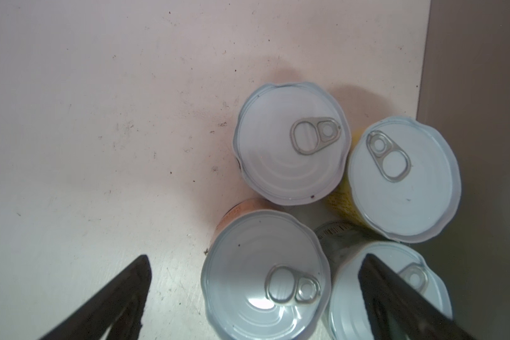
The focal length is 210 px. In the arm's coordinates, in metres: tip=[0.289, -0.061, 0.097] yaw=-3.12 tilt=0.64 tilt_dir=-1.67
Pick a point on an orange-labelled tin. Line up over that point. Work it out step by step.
Orange-labelled tin: at (265, 277)
Spot straight below the gripper: (247, 250)
Error right in the image ≈ 0.012 m
Error up in the image ≈ -0.014 m
Image right, in the arm's axes = (cos(yaw), sin(yaw)) = (cos(-3.12), sin(-3.12)) = (-1.000, -0.022)
Image up, in the arm's axes = (-sin(yaw), cos(yaw)) = (0.022, -1.000)
Move = error right * image right + error up * image up = 0.012 * (-1.000, -0.022) + (-0.014) * (0.022, -1.000) = (-0.012, 0.014) m
Goal = tip + move = (0.289, -0.061) + (-0.012, 0.014) = (0.277, -0.047) m
Distance to move = sqrt((-0.012)^2 + 0.014^2) = 0.018 m
Already lined up (within 0.02 m)? 0.018 < 0.02, so yes
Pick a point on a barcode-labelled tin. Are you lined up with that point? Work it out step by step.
Barcode-labelled tin: at (350, 296)
Spot straight below the gripper: (247, 250)
Error right in the image ≈ 0.062 m
Error up in the image ≈ -0.026 m
Image right, in the arm's axes = (cos(yaw), sin(yaw)) = (cos(-3.12), sin(-3.12)) = (-1.000, -0.022)
Image up, in the arm's axes = (-sin(yaw), cos(yaw)) = (0.022, -1.000)
Move = error right * image right + error up * image up = 0.062 * (-1.000, -0.022) + (-0.026) * (0.022, -1.000) = (-0.063, 0.025) m
Goal = tip + move = (0.289, -0.061) + (-0.063, 0.025) = (0.226, -0.036) m
Distance to move = sqrt((-0.063)^2 + 0.025^2) = 0.068 m
Lined up (within 0.02 m)? 0.068 >= 0.02, so no
